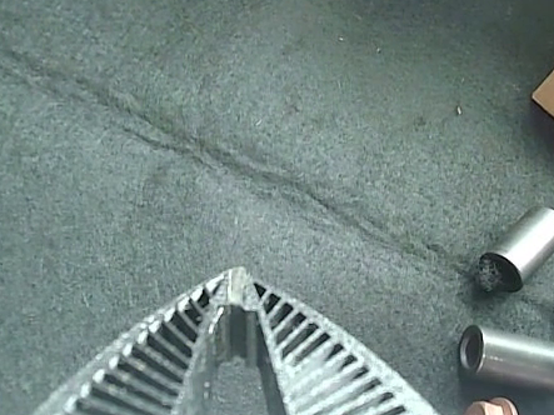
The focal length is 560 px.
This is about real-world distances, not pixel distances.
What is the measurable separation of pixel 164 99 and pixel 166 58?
1.07 inches

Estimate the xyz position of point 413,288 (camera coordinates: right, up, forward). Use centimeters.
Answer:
(6.5, -3.8, 26.5)

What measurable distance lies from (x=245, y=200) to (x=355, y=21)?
0.15 m

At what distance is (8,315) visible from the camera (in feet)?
0.78

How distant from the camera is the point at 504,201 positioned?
296 mm

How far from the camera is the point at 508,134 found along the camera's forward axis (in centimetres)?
32.2

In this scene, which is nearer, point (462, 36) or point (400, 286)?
point (400, 286)

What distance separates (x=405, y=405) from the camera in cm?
9.1

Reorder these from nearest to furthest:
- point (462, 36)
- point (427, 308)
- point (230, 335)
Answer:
1. point (230, 335)
2. point (427, 308)
3. point (462, 36)

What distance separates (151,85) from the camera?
0.30 m

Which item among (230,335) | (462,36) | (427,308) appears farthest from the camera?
(462,36)

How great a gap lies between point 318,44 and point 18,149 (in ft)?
0.56

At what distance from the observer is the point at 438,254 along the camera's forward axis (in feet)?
0.90

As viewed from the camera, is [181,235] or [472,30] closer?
[181,235]

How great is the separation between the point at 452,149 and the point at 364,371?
0.765 ft

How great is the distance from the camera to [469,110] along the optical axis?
0.33 m

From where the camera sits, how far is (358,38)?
13.42 inches

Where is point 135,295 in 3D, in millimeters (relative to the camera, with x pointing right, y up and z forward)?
(-61, -38, 246)

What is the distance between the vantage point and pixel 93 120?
28.3cm

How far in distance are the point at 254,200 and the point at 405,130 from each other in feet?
0.32

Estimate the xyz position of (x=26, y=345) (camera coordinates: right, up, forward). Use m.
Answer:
(-0.100, -0.055, 0.231)

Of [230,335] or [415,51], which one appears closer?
[230,335]

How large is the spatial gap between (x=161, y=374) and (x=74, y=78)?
0.756 ft
